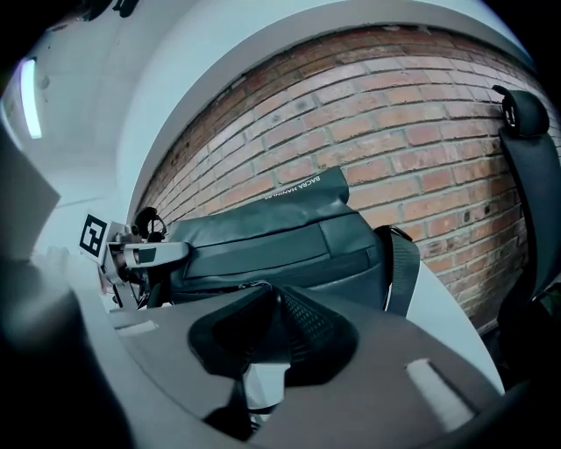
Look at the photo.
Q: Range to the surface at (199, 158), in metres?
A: 0.494 metres
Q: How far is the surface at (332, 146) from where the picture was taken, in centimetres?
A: 29.6 centimetres
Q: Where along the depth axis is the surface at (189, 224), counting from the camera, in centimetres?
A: 19.9 centimetres
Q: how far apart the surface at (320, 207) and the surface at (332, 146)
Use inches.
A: 10.1 inches
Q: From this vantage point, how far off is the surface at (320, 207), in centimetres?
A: 13.6 centimetres
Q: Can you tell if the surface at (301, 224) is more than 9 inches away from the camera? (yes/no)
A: No
